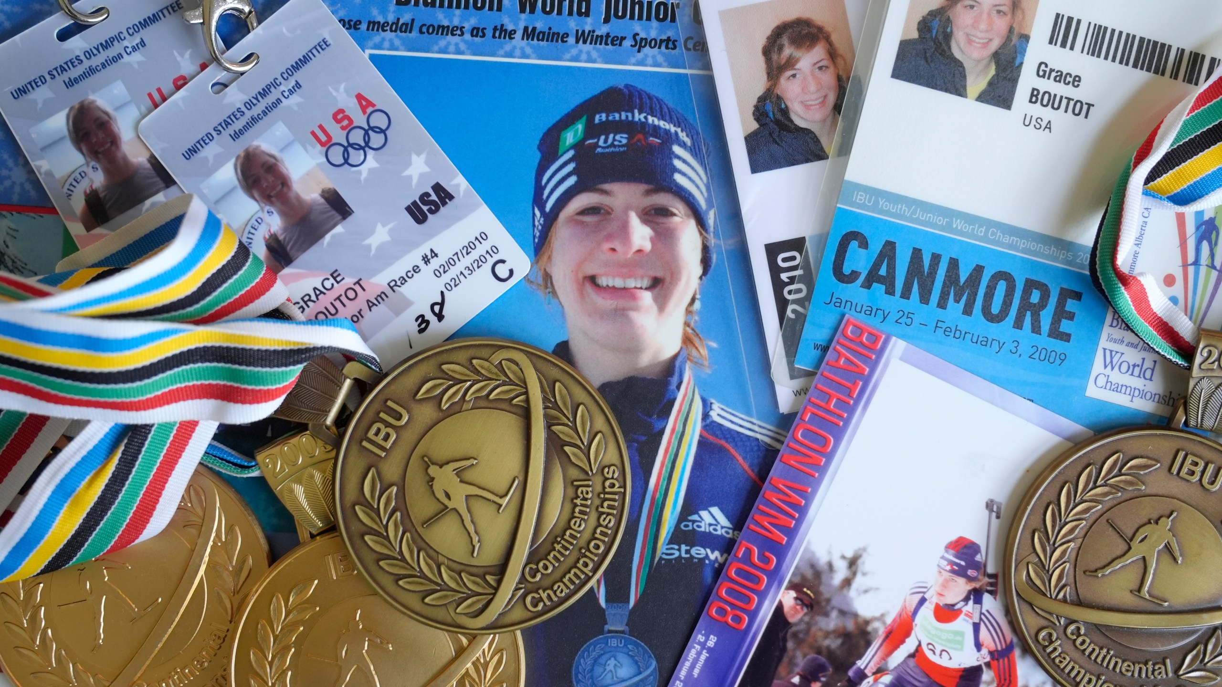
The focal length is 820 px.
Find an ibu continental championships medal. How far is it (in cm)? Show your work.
Pixel: (483, 487)
Endpoints: (393, 604), (571, 369)
Span in the image = sqrt((571 - 393)^2 + (604 - 369)^2) = 295 px
True span ≈ 6.8 cm
Distance from the camera = focal length * true span / span in the image = 820 * 6.8 / 295 = 18.9 cm
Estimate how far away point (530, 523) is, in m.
0.19
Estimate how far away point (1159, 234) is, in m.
0.20
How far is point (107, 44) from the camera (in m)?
0.19
